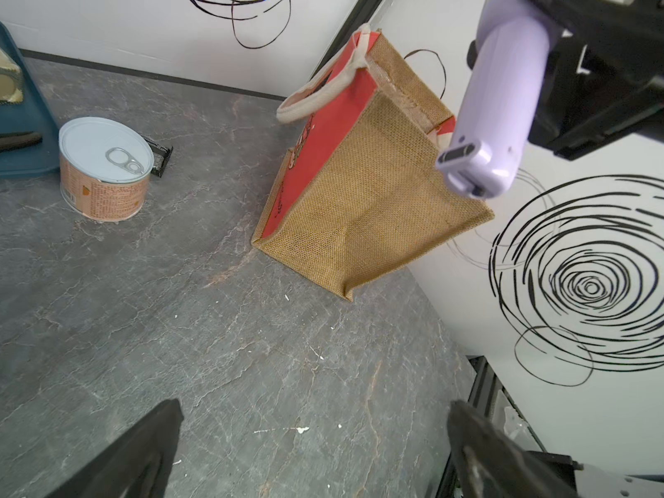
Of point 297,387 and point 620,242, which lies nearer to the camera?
point 297,387

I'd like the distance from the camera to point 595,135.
About 19.0 cm.

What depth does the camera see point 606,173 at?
Roughly 47.3 cm from the viewpoint.

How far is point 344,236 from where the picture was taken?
40.3 cm or so.

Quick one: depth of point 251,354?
Close to 31.4 cm.

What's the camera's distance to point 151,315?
Roughly 26.8 cm.

